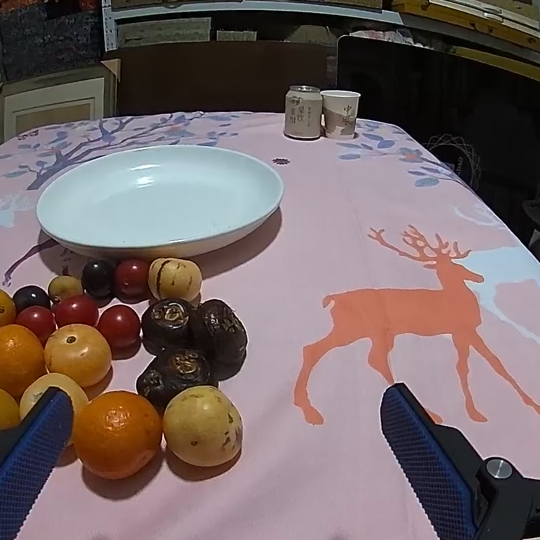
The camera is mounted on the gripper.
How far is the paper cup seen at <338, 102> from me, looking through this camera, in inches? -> 23.3 in from the camera.
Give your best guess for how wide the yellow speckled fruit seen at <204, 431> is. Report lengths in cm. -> That'd be about 3.8 cm.
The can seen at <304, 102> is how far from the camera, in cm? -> Depth: 59.0 cm.
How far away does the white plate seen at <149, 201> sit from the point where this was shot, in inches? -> I'd say 16.5 in.
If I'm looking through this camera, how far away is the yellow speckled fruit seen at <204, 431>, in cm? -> Looks like 16.4 cm.
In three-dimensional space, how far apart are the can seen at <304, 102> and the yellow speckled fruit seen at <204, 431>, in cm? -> Looks like 58.1 cm.
